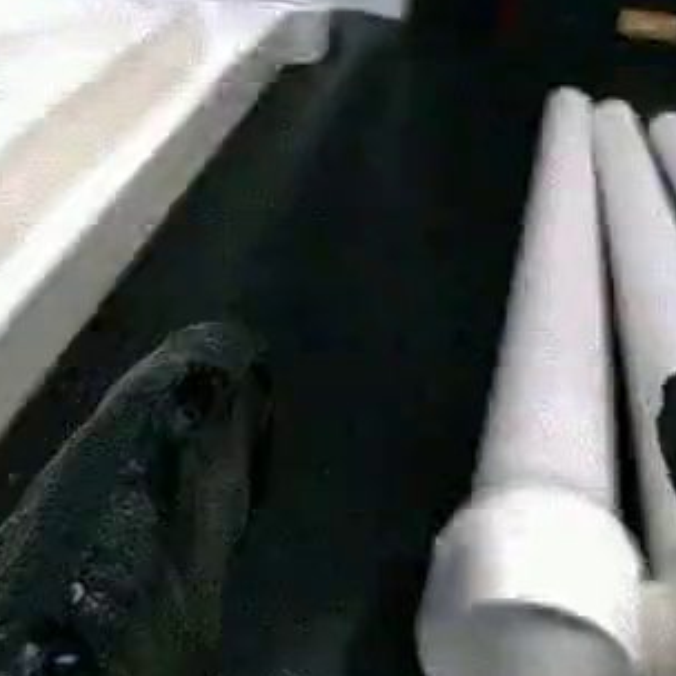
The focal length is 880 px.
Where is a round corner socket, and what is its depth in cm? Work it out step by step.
Pixel: (525, 628)
Edge pixels: (421, 613), (639, 613)
Size in pixels = 639 - 421 = 218 px
Physical size ≈ 4.9 cm
Depth = focal length * physical size / size in pixels = 880 * 4.9 / 218 = 19.8 cm
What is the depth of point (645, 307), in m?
0.31
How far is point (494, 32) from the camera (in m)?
0.70
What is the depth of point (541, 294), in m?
0.31
